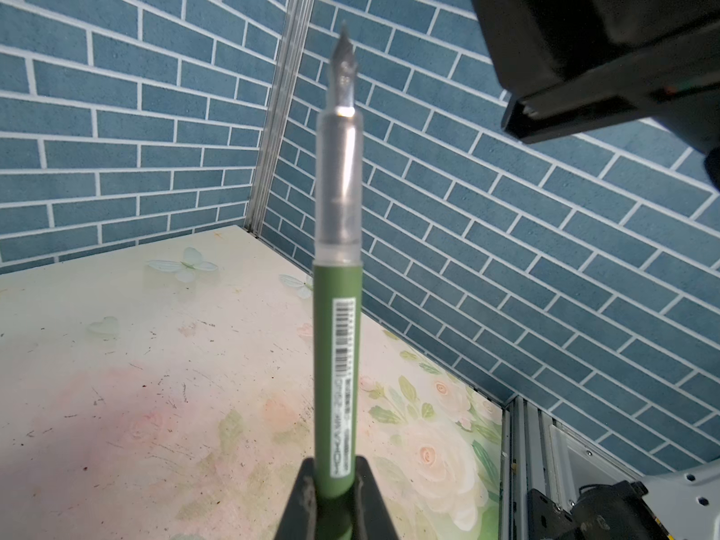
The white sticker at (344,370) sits 0.071 m from the camera.
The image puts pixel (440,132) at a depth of 0.583 m.
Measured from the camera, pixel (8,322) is 0.321 m away.
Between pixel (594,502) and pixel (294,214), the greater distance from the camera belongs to pixel (294,214).
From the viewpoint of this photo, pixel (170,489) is 0.265 m away.
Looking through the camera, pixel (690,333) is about 0.517 m away.
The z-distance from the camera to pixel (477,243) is 0.605 m.
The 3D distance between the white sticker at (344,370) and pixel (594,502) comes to 0.402 m.
